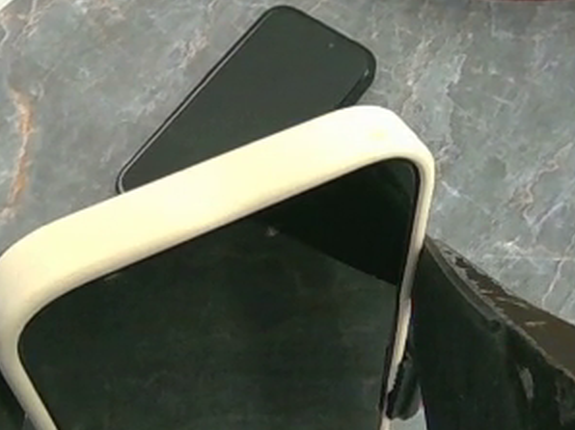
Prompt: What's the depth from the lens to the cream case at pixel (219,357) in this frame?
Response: Around 13.6 cm.

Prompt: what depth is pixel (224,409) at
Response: About 14.9 cm from the camera.

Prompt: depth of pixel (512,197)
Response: About 39.2 cm.

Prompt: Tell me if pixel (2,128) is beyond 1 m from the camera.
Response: No

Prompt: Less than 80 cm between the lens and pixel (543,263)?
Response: Yes

